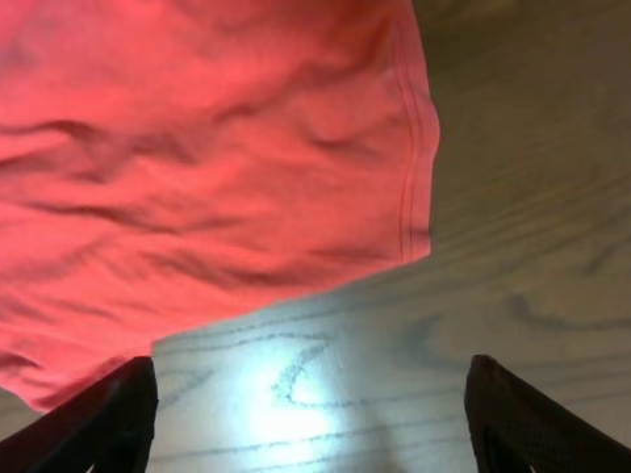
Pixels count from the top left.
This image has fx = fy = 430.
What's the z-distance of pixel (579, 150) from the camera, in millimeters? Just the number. 273
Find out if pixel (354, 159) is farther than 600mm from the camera no
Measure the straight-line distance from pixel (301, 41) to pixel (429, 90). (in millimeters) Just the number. 87
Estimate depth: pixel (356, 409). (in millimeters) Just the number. 302
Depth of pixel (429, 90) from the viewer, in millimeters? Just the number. 271
